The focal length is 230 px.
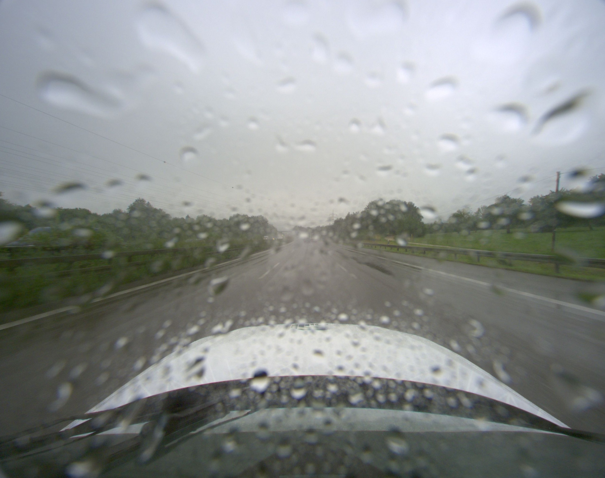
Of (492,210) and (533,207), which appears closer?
(533,207)

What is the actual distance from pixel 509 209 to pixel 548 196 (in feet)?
26.9

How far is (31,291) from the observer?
531 centimetres

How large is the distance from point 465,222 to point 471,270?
73124 mm

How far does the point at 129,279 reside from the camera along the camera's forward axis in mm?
8188

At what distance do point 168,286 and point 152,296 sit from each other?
823mm

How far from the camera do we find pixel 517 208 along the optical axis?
57.4 meters

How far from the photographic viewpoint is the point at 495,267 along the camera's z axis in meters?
11.1

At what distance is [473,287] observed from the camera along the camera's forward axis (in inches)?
263

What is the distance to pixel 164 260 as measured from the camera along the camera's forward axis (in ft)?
33.5

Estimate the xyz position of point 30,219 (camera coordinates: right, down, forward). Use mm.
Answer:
(-69542, -4416, 56980)

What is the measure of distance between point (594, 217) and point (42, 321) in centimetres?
8197

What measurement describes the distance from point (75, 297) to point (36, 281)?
2.85ft

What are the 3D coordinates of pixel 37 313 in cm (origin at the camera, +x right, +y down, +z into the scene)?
(-630, 174, 530)

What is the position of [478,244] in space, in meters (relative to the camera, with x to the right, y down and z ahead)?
(21.83, 0.92, 28.72)

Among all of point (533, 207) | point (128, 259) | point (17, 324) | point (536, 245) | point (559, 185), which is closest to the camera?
point (17, 324)

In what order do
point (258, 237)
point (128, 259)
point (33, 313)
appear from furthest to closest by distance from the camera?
point (258, 237) → point (128, 259) → point (33, 313)

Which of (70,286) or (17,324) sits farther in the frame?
(70,286)

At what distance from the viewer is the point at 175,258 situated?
11308 mm

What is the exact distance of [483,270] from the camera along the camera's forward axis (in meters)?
9.86

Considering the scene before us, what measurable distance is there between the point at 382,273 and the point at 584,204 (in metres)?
67.5

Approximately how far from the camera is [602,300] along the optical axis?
509cm

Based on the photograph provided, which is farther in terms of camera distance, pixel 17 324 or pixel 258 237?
pixel 258 237
